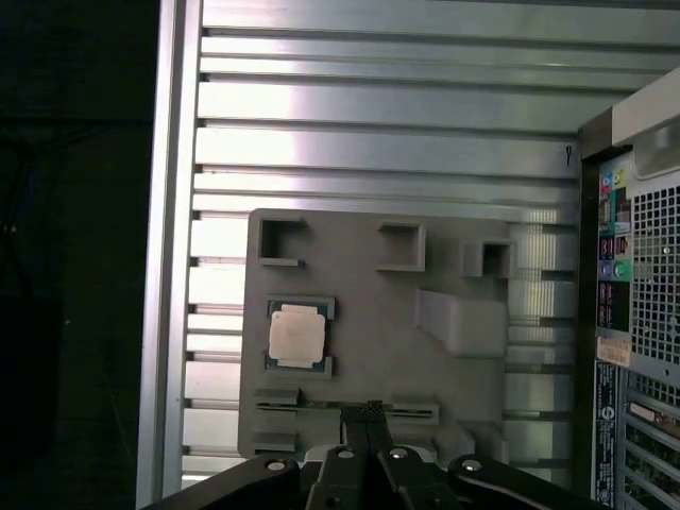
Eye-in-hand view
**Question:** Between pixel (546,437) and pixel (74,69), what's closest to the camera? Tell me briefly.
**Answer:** pixel (546,437)

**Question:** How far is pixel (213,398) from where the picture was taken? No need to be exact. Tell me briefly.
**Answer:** Somewhere near 35 centimeters.

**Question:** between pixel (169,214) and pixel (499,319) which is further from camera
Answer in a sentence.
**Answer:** It's pixel (169,214).

